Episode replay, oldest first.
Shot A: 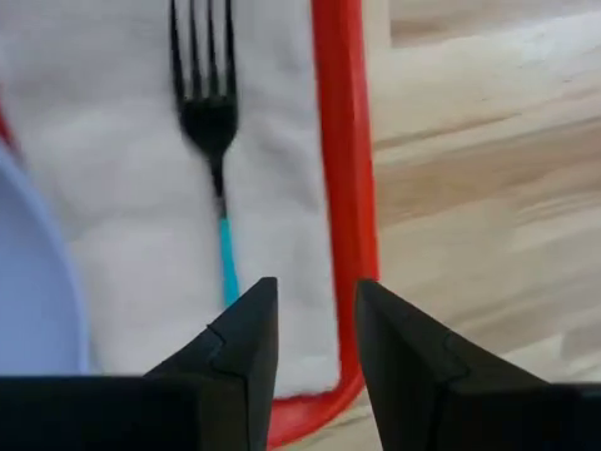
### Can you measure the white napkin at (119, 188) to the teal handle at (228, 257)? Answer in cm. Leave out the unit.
6.0

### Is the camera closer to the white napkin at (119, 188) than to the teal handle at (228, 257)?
yes

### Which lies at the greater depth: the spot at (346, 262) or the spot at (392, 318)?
spot at (346, 262)

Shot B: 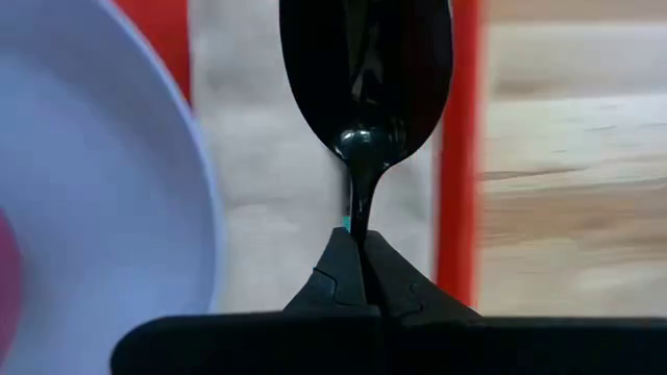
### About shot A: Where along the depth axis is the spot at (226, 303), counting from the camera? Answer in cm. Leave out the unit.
20.8

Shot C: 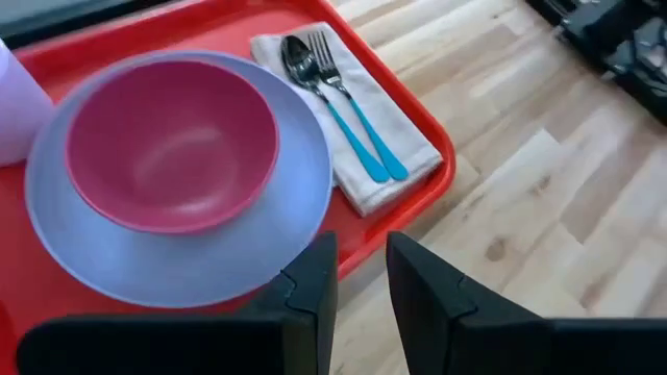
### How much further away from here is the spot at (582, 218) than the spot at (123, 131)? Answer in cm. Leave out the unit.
15.2

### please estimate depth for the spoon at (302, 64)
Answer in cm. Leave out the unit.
39.5

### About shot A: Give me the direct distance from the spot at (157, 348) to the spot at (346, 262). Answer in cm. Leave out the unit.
10.7

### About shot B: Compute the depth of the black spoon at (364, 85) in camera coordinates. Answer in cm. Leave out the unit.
9.4

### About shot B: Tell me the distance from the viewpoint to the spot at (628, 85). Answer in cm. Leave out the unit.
22.9

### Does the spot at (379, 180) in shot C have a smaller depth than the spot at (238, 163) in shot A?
no

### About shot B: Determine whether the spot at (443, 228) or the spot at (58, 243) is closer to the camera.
spot at (58, 243)

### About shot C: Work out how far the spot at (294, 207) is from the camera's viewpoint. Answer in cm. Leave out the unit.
33.1

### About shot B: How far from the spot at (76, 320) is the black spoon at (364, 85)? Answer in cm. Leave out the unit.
17.6

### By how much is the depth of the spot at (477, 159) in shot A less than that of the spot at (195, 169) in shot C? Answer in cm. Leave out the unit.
7.6

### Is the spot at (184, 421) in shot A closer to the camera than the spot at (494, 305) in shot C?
yes

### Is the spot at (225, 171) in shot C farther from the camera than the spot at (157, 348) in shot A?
yes

